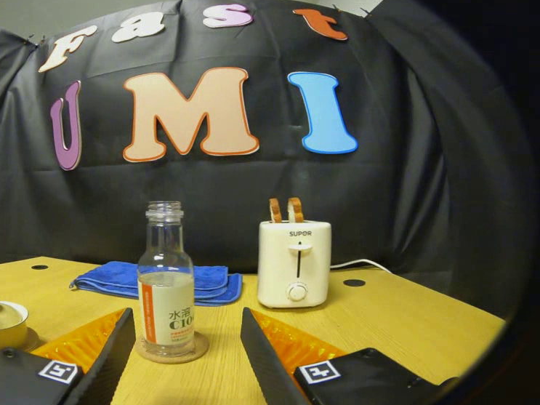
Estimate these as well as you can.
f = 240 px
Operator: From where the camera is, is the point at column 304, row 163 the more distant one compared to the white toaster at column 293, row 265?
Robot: yes
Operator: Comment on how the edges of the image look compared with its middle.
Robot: The middle is clear, while a dark, curved shadow cuts off the right side and lower right corner.
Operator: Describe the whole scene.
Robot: A light wooden table holds a clear bottle with a label on a round coaster, a white toaster with bread sticking out of it, and a folded blue cloth. Behind the table hangs a black backdrop decorated with colourful letters spelling "Fast UMI". The orange and black fingers of a gripper reach in from the bottom of the view.
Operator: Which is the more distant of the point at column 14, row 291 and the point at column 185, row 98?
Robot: point at column 185, row 98
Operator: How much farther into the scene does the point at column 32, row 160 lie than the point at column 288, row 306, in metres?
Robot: 0.152
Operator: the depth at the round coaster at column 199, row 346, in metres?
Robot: 0.223
